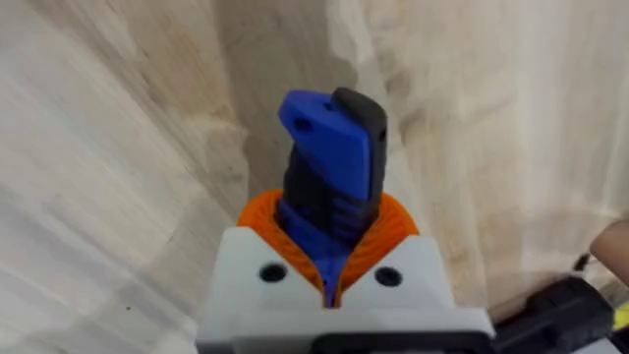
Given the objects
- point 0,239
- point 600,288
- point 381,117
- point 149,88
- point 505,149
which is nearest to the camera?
point 381,117

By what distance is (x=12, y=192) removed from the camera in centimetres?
21.7

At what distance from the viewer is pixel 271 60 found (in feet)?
0.675

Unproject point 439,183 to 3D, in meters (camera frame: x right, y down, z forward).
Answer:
(0.102, 0.010, 0.304)

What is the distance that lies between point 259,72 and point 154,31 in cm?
5.7

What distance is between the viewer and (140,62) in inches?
7.46

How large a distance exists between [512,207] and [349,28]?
0.829 ft

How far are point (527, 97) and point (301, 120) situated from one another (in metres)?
0.198

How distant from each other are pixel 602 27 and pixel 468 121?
0.105 meters

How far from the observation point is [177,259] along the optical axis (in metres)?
0.285

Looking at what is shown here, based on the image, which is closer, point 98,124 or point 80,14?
point 80,14

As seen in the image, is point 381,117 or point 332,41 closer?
point 381,117

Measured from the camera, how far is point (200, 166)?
238 millimetres

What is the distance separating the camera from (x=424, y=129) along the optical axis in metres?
0.263

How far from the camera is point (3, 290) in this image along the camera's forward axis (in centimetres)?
26.2

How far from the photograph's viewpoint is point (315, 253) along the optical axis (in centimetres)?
17.0

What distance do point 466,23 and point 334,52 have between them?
84 mm

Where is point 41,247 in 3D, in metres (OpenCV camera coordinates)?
(-0.191, 0.052, 0.247)

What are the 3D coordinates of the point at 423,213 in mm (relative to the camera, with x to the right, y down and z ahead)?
(93, 38, 323)

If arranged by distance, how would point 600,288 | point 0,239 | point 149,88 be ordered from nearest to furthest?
point 149,88 < point 0,239 < point 600,288

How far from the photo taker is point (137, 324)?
12.80 inches

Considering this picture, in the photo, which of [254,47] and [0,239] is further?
[0,239]

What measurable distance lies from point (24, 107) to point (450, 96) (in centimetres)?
25.6
